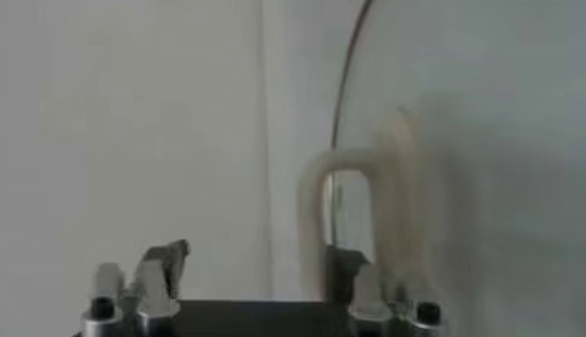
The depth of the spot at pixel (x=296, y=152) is 44.7 cm.
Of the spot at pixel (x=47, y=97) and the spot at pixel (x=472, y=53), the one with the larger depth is the spot at pixel (x=47, y=97).
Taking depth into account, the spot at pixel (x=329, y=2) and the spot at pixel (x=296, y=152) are 15.0 cm apart.
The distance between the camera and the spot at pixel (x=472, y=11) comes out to 19.7 cm.
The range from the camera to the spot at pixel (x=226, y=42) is 53.9 cm.
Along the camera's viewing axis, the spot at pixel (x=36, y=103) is 50.9 cm out.
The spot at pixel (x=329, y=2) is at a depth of 33.7 cm.
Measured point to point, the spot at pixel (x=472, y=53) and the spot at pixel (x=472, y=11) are 1.6 cm apart.
